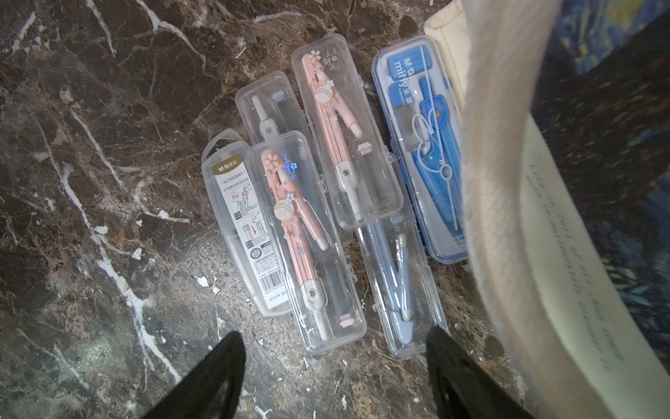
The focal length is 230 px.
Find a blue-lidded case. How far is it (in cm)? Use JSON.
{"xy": [412, 85], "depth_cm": 17.6}
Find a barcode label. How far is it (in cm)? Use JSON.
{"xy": [270, 281], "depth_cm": 17.4}
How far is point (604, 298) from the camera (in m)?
0.123
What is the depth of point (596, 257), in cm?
11.7
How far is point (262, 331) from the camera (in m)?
0.192
